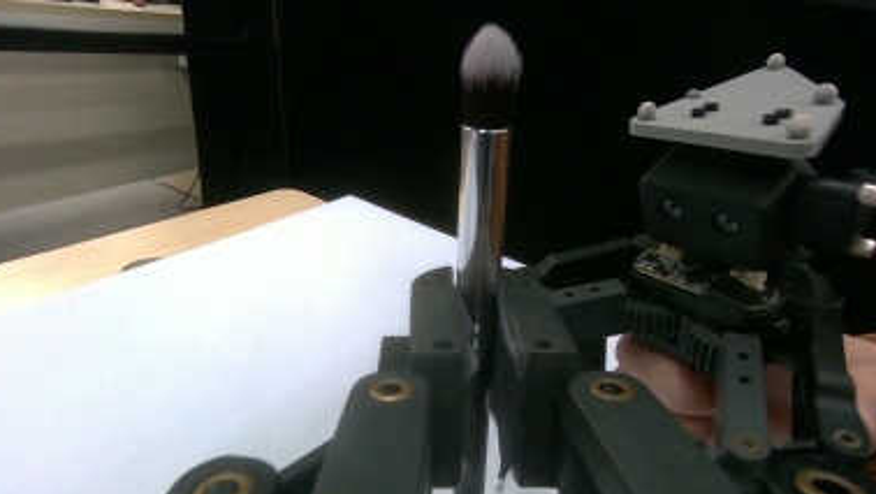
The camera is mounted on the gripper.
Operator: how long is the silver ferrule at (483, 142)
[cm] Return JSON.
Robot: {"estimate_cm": 3.6}
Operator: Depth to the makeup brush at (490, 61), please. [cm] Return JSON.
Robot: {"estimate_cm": 7.6}
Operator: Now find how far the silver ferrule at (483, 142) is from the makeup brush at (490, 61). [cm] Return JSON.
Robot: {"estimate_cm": 1.2}
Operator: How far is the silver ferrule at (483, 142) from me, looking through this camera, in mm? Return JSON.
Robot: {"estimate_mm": 80}
